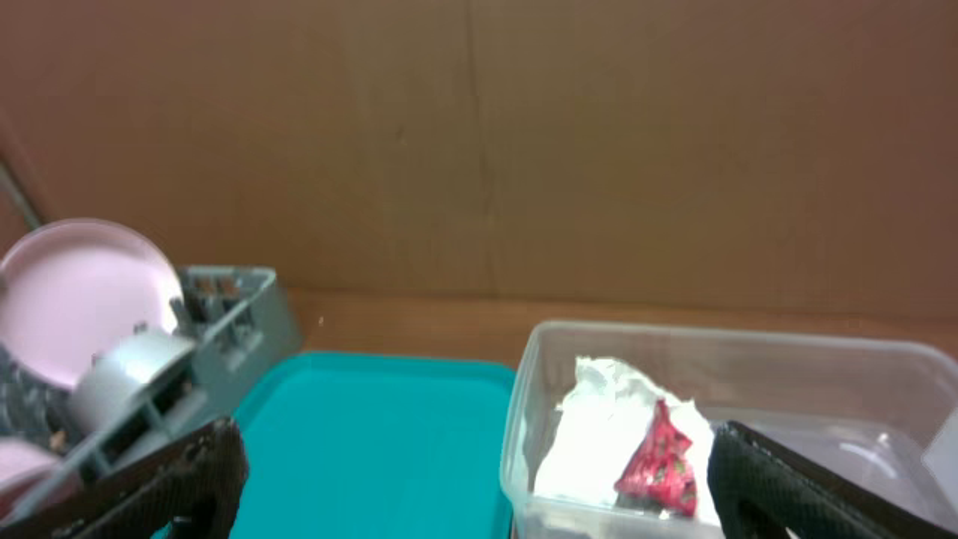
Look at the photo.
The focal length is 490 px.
(1) The gripper tips — how far from the teal tray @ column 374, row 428?
Solution: 42.3 centimeters
(2) how to center the jaws on the red wrapper? left or right, up or down, how much
Solution: right by 13.1 centimeters and down by 21.5 centimeters
(3) How much does the wrist need to advance for the fingertips to be even with the red wrapper?
Solution: 18.6 centimeters
